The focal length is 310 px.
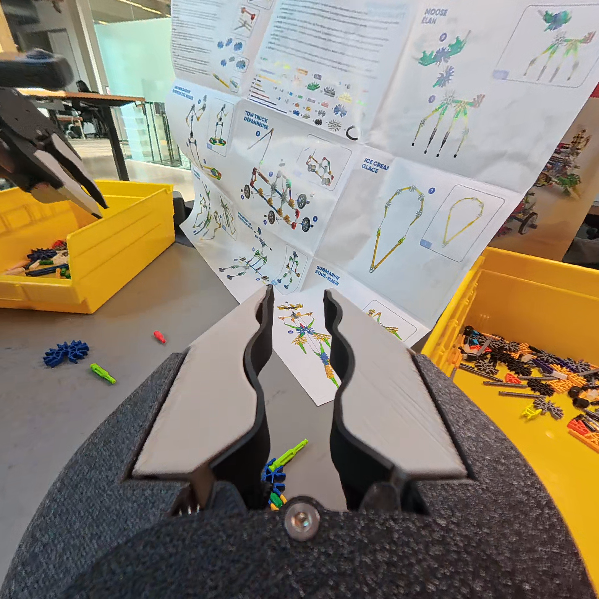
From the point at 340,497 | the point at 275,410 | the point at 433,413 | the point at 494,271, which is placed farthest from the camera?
the point at 494,271

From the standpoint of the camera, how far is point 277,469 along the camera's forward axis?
0.699 ft

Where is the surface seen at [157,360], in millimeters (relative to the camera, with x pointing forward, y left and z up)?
(317, 148, -65)

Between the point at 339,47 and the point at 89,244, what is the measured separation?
1.213 ft

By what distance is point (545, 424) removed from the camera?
10.11 inches

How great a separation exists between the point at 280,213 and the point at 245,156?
0.098 metres

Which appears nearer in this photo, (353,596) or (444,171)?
(353,596)

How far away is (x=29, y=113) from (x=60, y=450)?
0.409 metres

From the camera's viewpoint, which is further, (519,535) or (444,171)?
(444,171)

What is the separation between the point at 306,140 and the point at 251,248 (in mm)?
193

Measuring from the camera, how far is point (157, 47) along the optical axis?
4598mm

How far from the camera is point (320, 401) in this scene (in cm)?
27.7

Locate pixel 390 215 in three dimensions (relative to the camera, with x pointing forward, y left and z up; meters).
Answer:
(0.364, -0.105, 0.095)

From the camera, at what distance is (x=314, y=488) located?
207mm

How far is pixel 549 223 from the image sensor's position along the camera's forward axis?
359 millimetres

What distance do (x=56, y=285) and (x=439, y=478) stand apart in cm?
41.5

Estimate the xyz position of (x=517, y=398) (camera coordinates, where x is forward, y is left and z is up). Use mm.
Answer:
(283, -207, -94)

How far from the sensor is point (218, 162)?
0.492 m

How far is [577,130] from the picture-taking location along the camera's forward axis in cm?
31.8

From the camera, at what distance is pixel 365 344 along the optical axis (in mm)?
98

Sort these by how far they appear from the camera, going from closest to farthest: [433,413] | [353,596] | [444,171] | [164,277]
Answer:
[353,596]
[433,413]
[444,171]
[164,277]

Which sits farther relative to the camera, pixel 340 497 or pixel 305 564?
pixel 340 497

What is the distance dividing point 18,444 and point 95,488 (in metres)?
0.257
